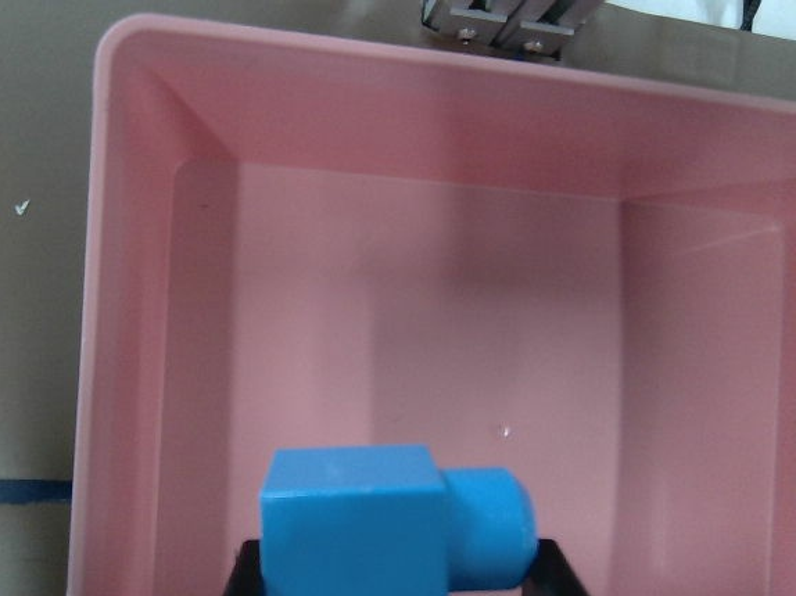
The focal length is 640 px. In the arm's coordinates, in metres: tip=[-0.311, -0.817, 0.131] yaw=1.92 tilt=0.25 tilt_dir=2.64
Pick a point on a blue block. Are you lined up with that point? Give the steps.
Blue block: pixel (354, 548)
Spot straight below the gripper: (405, 565)
Error right in the image ≈ -0.019 m
Error up in the image ≈ 0.014 m
Image right, in the arm's axes = (cos(yaw), sin(yaw)) = (cos(1.92), sin(1.92)) = (-0.342, 0.940)
Image up, in the arm's axes = (-sin(yaw), cos(yaw)) = (-0.940, -0.342)
Move = error right · image right + error up · image up = -0.019 · (-0.342, 0.940) + 0.014 · (-0.940, -0.342) = (-0.007, -0.023) m
New position = tip + move = (-0.311, -0.817) + (-0.007, -0.023) = (-0.318, -0.840) m
Length of the move = √((-0.007)² + (-0.023)²) = 0.024 m
Lined up (within 0.02 m)? 0.024 ≥ 0.02, so no
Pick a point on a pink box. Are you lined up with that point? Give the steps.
Pink box: pixel (520, 266)
Spot straight below the gripper: (405, 565)
Error right in the image ≈ 0.090 m
Error up in the image ≈ 0.096 m
Image right, in the arm's axes = (cos(yaw), sin(yaw)) = (cos(1.92), sin(1.92)) = (-0.342, 0.940)
Image up, in the arm's axes = (-sin(yaw), cos(yaw)) = (-0.940, -0.342)
Move = error right · image right + error up · image up = 0.090 · (-0.342, 0.940) + 0.096 · (-0.940, -0.342) = (-0.121, 0.052) m
New position = tip + move = (-0.311, -0.817) + (-0.121, 0.052) = (-0.432, -0.765) m
Length of the move = √((-0.121)² + 0.052²) = 0.132 m
Lined up (within 0.02 m)? 0.132 ≥ 0.02, so no
